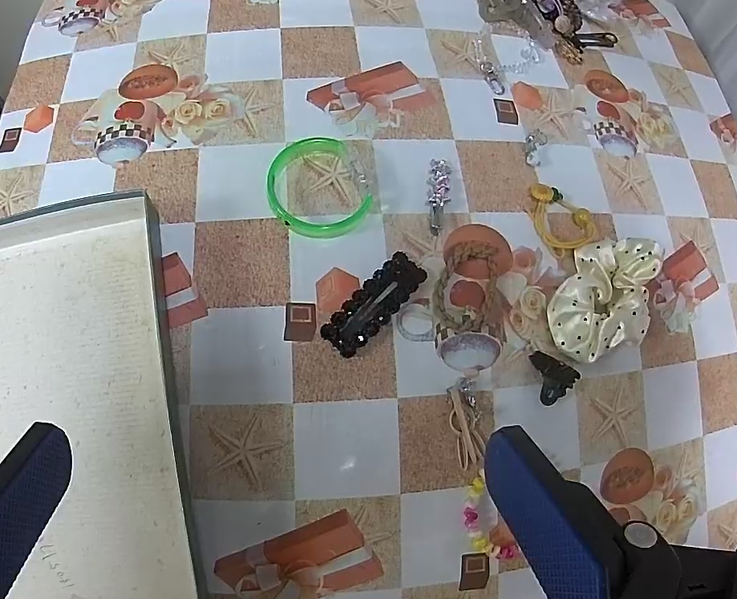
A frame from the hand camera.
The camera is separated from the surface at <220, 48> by 14.8 inches.
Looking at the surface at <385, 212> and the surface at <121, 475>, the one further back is the surface at <385, 212>.
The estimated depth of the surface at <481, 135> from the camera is 14.9 inches.
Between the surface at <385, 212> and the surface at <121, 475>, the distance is 10.0 inches.
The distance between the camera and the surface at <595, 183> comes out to 15.0 inches.
